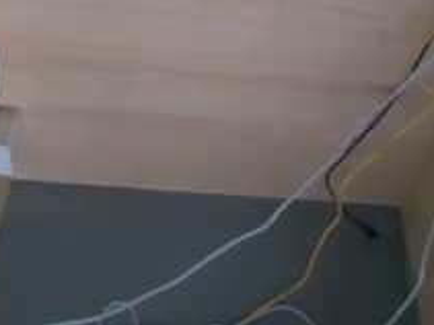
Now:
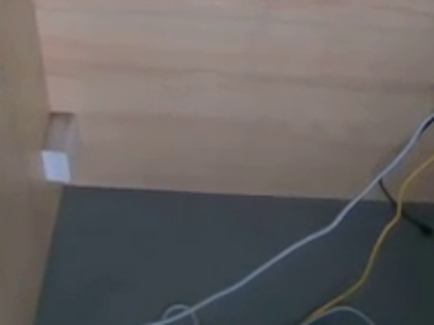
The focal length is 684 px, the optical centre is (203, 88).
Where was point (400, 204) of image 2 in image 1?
[340, 205]
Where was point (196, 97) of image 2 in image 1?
[138, 93]
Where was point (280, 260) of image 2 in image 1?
[223, 258]
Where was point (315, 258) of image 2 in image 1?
[258, 257]
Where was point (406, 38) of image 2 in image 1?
[344, 38]
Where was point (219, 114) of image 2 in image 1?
[161, 110]
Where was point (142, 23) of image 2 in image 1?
[80, 17]
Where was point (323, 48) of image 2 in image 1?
[262, 46]
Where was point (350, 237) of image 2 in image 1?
[294, 237]
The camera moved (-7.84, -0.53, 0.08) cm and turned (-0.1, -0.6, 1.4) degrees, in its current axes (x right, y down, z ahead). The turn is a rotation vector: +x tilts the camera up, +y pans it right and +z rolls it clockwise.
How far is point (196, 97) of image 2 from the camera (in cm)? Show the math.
In image 1: (138, 93)
Lens distortion: small
Without the rotation = (138, 93) rotated by (0.1, 0.6, -1.4) degrees = (145, 93)
Disparity in x = 145 − 196 = -51 px
Pixels from centre = 145 − 203 = -58 px
Depth = (focal length × move right − pixels from centre × move ahead) / disparity = (684 × (-7.84) − (-58) × 0.08) / (-51) = (-5362.56 − (-4.64)) / (-51) = -5357.92 / (-51) = 105.1 cm
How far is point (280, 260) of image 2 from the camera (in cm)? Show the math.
In image 1: (223, 258)
Lens distortion: small
Without the rotation = (223, 258) rotated by (0.1, 0.6, -1.4) degrees = (234, 256)
Disparity in x = 234 − 280 = -46 px
Pixels from centre = 234 − 203 = 31 px
Depth = (focal length × move right − pixels from centre × move ahead) / disparity = (684 × (-7.84) − 31 × 0.08) / (-46) = (-5362.56 − 2.48) / (-46) = -5365.04 / (-46) = 116.6 cm
